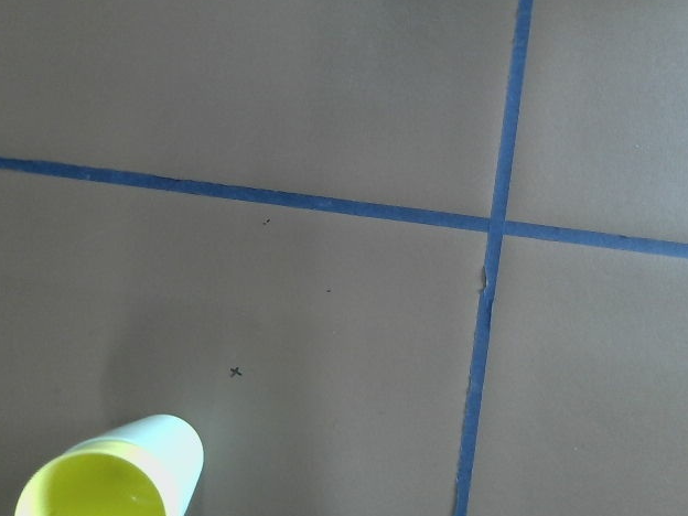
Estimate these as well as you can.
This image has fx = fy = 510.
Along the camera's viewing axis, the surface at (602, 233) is 0.35 metres out.
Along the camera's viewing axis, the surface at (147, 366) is 0.35 metres out.
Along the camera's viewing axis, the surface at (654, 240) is 0.35 metres out.
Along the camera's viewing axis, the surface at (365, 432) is 0.35 metres out.
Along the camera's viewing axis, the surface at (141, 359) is 0.35 metres out.
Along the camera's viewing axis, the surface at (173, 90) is 0.36 metres out.
